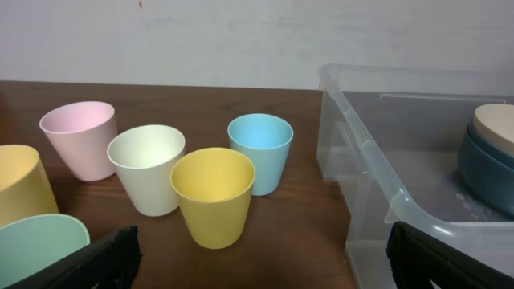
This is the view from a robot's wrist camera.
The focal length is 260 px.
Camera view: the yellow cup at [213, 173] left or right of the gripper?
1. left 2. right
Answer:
1
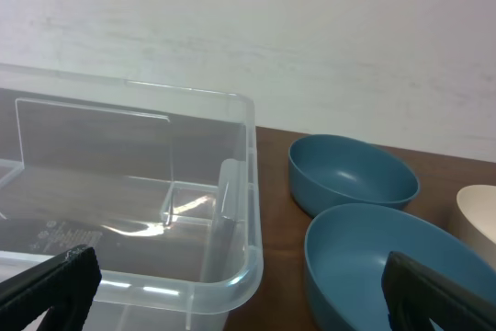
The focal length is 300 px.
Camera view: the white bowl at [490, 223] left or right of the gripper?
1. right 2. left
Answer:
1
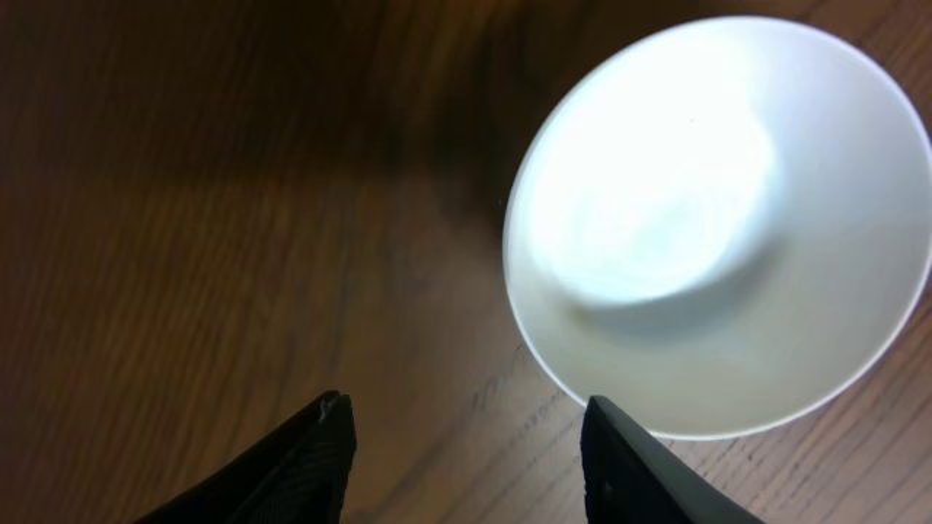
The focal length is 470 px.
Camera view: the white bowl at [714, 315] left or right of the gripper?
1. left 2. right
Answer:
2
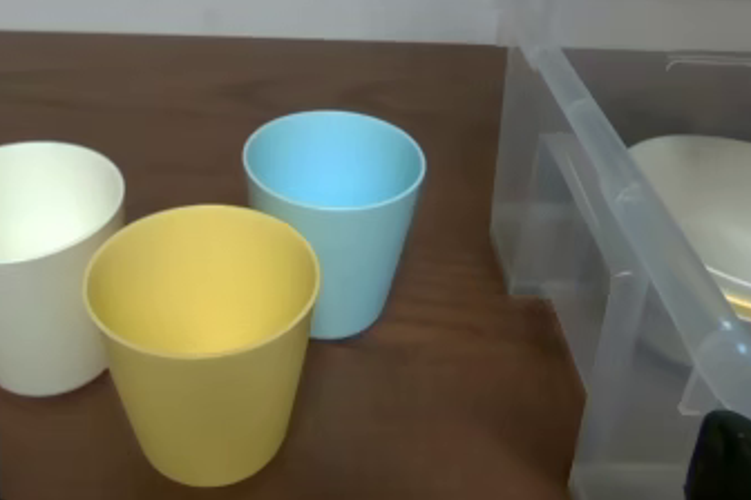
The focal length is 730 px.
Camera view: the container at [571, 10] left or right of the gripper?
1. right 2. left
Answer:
1
